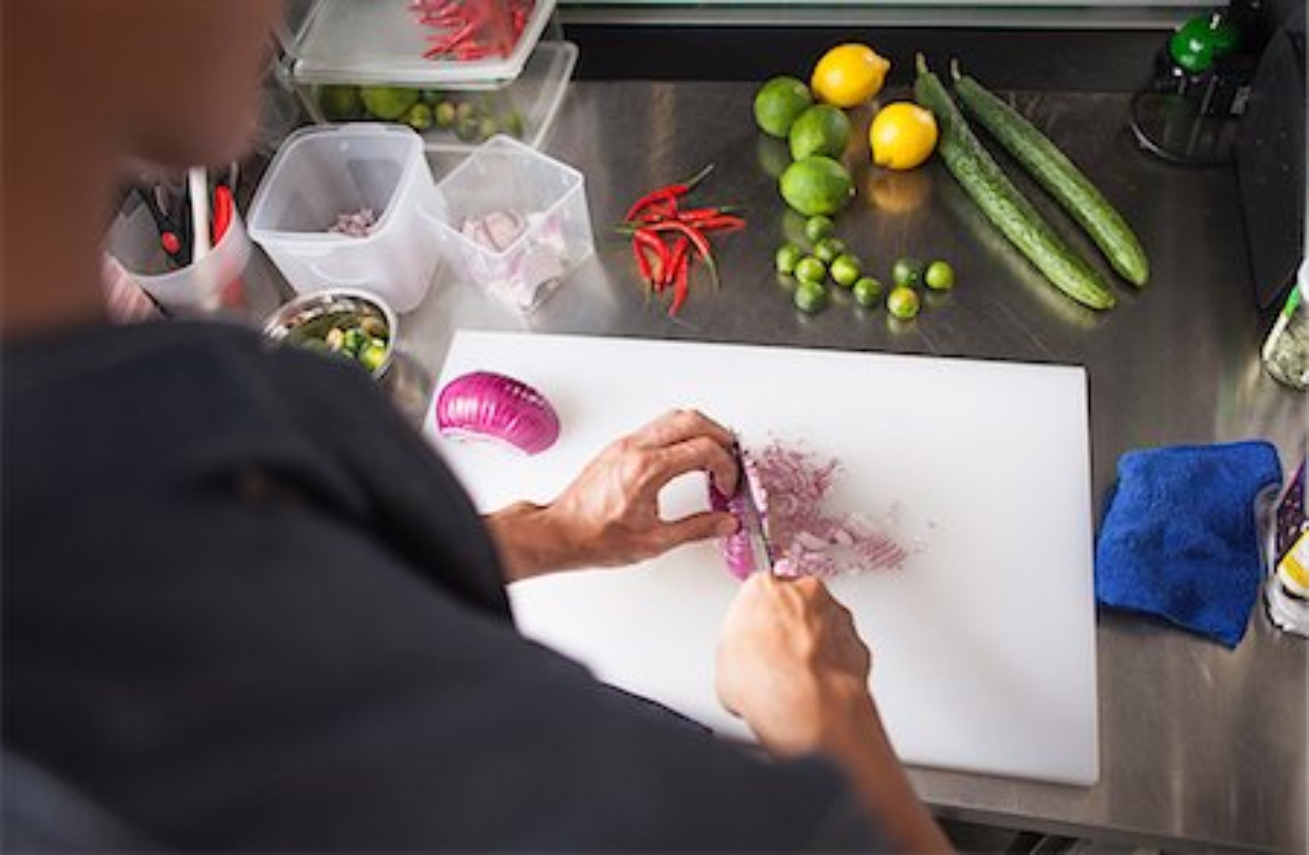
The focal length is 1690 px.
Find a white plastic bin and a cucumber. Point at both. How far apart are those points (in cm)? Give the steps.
White plastic bin: pixel (341, 190), depth ≈ 136.1 cm
Cucumber: pixel (1007, 199), depth ≈ 127.3 cm
Gap in the image plane ≈ 51.7 cm
Depth gap = 136.1 - 127.3 = 8.8 cm
Straight-line distance = √(gap in the image plane² + depth gap²) = √(51.7² + 8.8²) = 52.4 cm
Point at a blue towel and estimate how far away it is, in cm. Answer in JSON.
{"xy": [1188, 536], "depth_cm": 109.9}
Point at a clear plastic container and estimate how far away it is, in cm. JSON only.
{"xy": [455, 103], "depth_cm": 140.5}
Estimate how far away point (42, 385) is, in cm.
67.2
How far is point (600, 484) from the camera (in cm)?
111.9
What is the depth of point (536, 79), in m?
1.437
